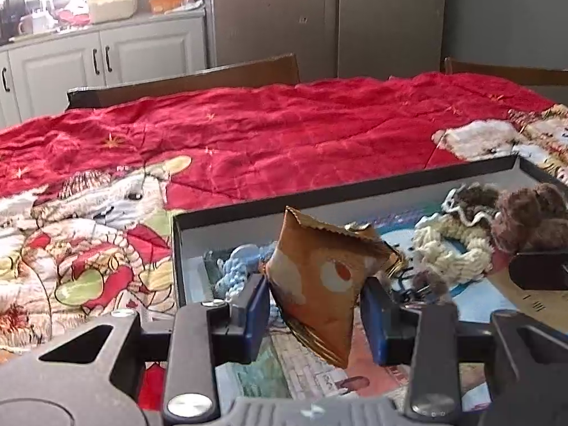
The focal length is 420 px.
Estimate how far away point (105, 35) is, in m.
1.521
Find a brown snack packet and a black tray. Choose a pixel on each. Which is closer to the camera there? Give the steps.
Brown snack packet: at (322, 280), depth ≈ 14.1 cm
Black tray: at (347, 196), depth ≈ 32.3 cm
Depths: 14.1 < 32.3
Closer: brown snack packet
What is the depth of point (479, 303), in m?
0.252
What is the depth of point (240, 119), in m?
0.523
